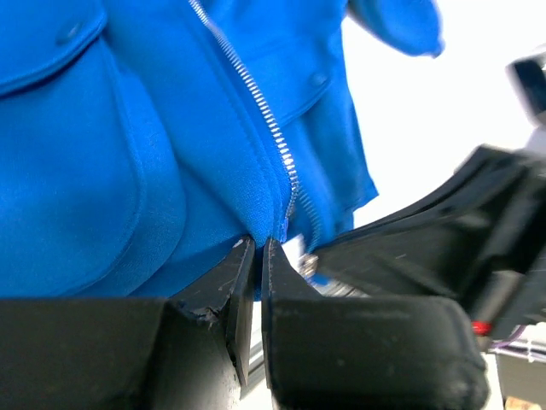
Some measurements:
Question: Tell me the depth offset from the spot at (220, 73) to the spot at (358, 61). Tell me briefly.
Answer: The spot at (358, 61) sits 302 millimetres further back.

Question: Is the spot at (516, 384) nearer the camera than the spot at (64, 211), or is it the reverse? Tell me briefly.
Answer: The spot at (64, 211) is closer.

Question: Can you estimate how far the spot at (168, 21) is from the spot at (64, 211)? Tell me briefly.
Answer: Around 93 millimetres, point to point.

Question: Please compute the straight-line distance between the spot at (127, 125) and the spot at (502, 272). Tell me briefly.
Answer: It comes to 182 millimetres.

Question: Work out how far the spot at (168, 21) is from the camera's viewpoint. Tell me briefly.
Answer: Its depth is about 148 millimetres.

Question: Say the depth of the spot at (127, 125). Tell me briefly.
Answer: I'd say 139 millimetres.

